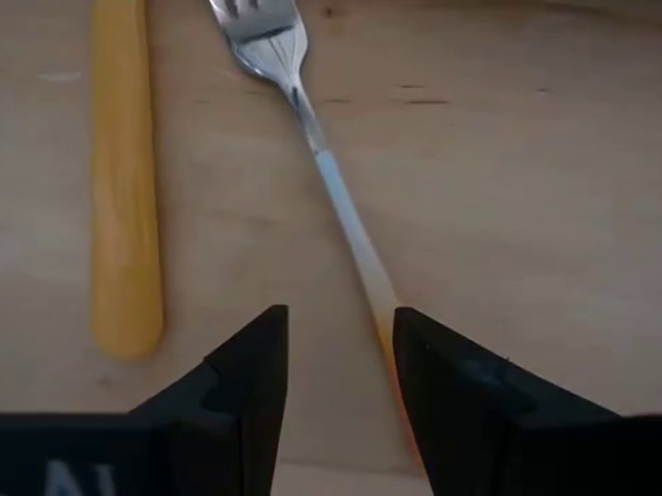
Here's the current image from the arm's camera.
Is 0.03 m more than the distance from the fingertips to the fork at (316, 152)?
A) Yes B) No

B

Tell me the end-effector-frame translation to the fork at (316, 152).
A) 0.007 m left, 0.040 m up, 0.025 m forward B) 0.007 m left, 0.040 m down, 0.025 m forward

A

